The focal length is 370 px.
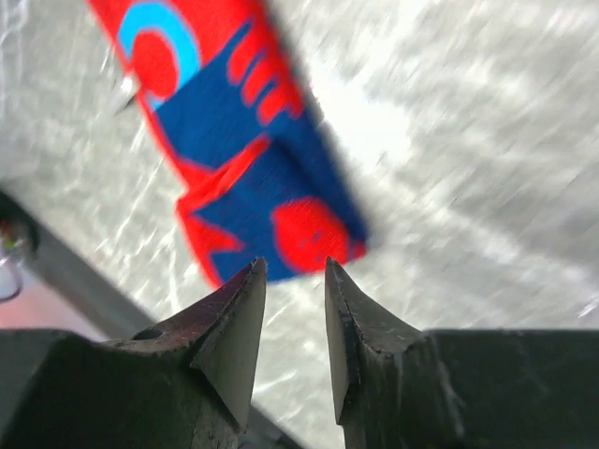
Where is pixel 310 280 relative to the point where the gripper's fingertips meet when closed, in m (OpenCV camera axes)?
(0.008, 0.022, 0.109)

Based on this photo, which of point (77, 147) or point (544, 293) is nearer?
point (544, 293)

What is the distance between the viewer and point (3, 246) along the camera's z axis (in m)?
0.551

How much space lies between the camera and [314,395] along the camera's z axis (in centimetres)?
31.1

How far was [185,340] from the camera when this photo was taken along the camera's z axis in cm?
7.1

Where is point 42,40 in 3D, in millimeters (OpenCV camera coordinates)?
(-225, -155, 309)

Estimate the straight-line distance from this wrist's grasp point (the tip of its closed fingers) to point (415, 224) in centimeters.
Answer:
8.4

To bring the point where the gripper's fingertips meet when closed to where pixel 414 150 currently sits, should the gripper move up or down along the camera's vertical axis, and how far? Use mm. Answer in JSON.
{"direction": "up", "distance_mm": 55}

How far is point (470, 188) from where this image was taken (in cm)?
17.7

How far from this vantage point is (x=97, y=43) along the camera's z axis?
274 millimetres

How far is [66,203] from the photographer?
410 millimetres

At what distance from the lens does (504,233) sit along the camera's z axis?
0.177 m

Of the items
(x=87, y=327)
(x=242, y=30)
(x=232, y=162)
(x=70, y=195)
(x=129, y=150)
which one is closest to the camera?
(x=242, y=30)

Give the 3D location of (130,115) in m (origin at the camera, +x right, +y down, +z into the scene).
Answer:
(-0.139, -0.085, 0.288)

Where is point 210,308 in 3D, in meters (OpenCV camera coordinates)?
(-0.025, 0.022, 0.094)

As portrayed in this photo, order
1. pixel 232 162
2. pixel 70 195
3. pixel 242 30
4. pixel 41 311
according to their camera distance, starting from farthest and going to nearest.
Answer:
pixel 41 311, pixel 70 195, pixel 232 162, pixel 242 30

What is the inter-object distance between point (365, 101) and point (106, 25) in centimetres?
19.5

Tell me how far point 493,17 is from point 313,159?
10.5cm

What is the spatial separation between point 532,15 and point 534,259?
0.106m

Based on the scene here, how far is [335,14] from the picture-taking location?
0.177 m

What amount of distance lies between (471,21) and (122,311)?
17.97 inches

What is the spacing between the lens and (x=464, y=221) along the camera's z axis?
0.185m

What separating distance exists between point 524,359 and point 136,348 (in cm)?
5.7

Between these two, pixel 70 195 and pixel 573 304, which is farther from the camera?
pixel 70 195

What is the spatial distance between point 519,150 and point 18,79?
0.437 m

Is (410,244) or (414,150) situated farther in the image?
(410,244)

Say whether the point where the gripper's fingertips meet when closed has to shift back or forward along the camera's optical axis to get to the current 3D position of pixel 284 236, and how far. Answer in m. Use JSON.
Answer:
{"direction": "forward", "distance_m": 0.072}
